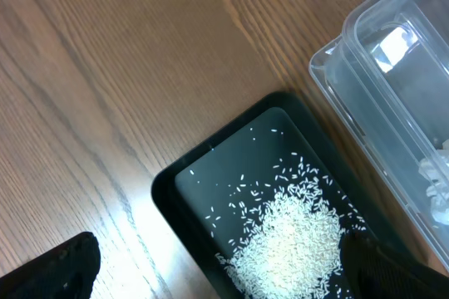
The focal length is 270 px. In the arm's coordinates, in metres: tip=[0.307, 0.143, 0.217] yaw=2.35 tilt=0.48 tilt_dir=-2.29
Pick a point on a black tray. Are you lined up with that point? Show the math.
Black tray: at (242, 152)
Where the gripper would land: (222, 183)
Gap right in the picture ≈ 0.023 m
Gap up in the picture ≈ 0.038 m
Picture right, in the arm's axes = (cos(yaw), sin(yaw)) = (cos(2.35), sin(2.35)) = (-0.703, 0.711)
Picture up, in the arm's axes = (-sin(yaw), cos(yaw)) = (-0.711, -0.703)
Move = gap right * picture right + gap up * picture up = 0.023 * (-0.703, 0.711) + 0.038 * (-0.711, -0.703) = (-0.043, -0.010) m
Goal = tip + move = (0.307, 0.143) + (-0.043, -0.010) = (0.264, 0.133) m
Length of the move = sqrt((-0.043)^2 + (-0.010)^2) = 0.044 m
Lined up (within 0.02 m)? 0.044 >= 0.02, so no
